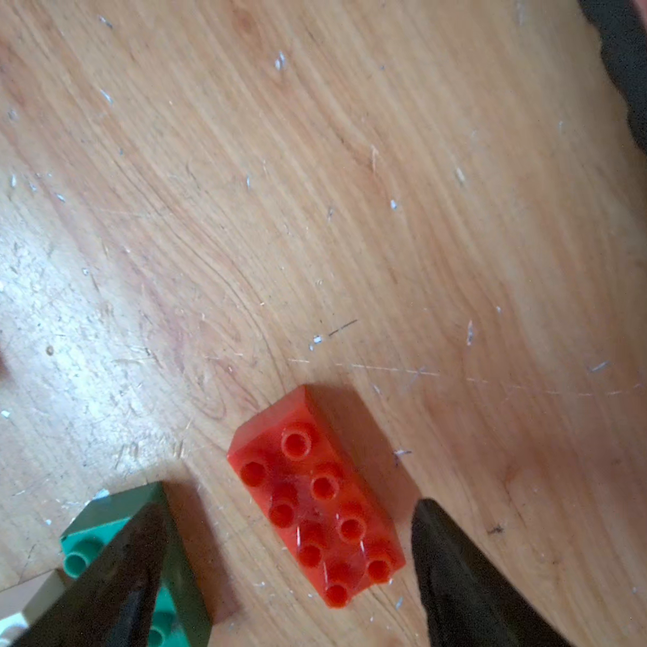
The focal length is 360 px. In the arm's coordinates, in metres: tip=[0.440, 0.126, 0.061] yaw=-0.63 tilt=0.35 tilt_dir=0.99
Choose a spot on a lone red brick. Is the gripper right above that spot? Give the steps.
Lone red brick: at (317, 497)
Spot straight below the gripper: (293, 471)
Gap right in the picture ≈ 0.008 m
Gap up in the picture ≈ -0.007 m
Picture right, in the arm's axes = (cos(yaw), sin(yaw)) = (cos(-0.63), sin(-0.63)) = (0.808, -0.589)
Picture up, in the arm's axes = (-sin(yaw), cos(yaw)) = (0.589, 0.808)
Move = gap right * picture right + gap up * picture up = 0.008 * (0.808, -0.589) + (-0.007) * (0.589, 0.808) = (0.002, -0.010) m
New position = tip + move = (0.440, 0.126) + (0.002, -0.010) = (0.442, 0.116) m
Length of the move = sqrt(0.002^2 + (-0.010)^2) = 0.010 m
Lined up (within 0.02 m)? 0.010 < 0.02, so yes
